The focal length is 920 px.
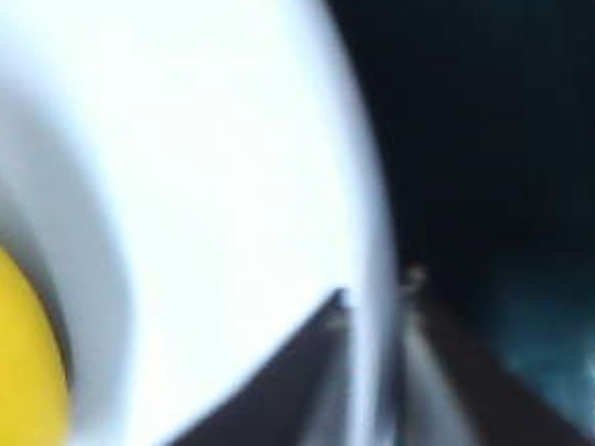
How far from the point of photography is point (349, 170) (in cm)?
12.0

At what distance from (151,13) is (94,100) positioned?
0.022 metres

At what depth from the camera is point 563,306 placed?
0.460 ft

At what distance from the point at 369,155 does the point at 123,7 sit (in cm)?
5.5

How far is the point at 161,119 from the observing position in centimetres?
15.8

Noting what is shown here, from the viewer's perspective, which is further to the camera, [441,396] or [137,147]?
[137,147]

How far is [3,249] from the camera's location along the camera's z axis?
0.187m

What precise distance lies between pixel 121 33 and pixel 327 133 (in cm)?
4.6

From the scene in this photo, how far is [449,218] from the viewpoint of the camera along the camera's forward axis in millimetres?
147

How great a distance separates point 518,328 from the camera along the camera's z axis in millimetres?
146

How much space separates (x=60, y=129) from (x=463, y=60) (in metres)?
0.077

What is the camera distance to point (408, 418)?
0.122 metres

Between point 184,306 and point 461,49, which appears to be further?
point 184,306

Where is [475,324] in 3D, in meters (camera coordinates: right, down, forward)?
(0.029, 0.017, 0.149)

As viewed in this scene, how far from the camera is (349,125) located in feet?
0.398

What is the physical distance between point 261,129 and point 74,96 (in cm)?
4.2

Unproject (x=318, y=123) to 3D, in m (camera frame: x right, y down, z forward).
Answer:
(0.003, -0.015, 0.136)

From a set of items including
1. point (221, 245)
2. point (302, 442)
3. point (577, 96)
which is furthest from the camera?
point (221, 245)

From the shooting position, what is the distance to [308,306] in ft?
0.484

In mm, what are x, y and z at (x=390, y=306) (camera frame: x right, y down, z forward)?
(12, 11, 120)

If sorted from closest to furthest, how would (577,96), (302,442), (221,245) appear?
(302,442)
(577,96)
(221,245)

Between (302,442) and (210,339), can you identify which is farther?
(210,339)

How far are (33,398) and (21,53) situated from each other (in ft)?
0.202
